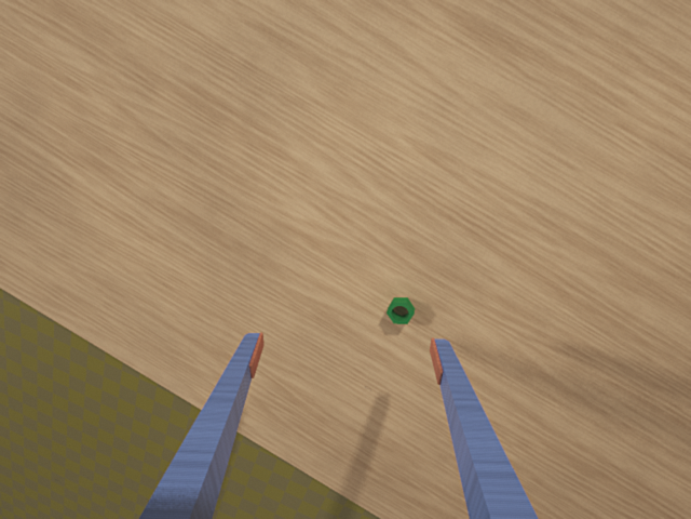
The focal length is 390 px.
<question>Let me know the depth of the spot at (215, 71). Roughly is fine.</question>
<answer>About 140 millimetres</answer>
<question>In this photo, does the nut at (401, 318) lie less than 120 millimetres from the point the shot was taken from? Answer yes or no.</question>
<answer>No</answer>
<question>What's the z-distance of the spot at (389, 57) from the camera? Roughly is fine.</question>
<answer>About 126 millimetres</answer>
